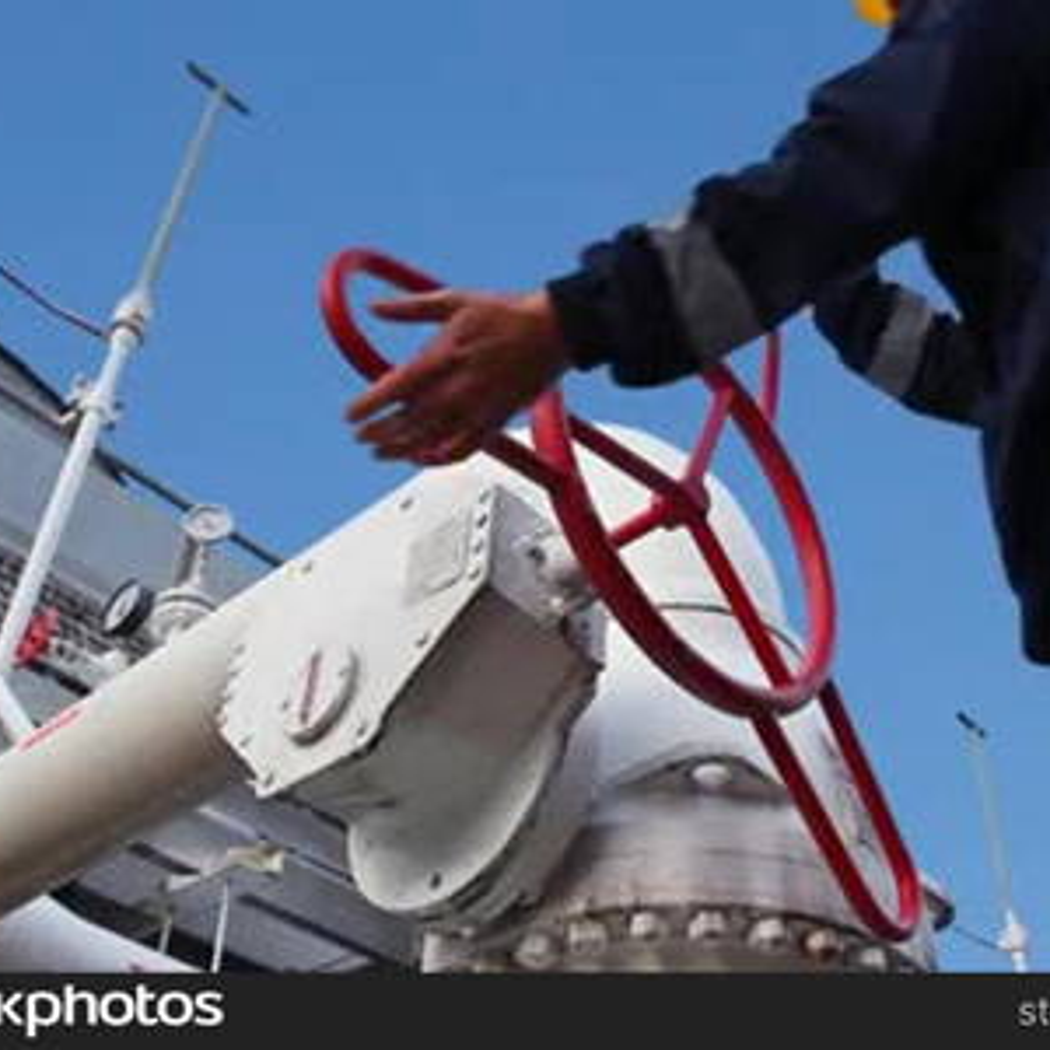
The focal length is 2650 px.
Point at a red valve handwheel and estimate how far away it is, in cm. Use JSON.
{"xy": [691, 516], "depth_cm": 232.9}
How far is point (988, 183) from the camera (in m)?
2.073
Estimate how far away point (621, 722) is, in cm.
245.6
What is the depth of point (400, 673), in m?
2.319
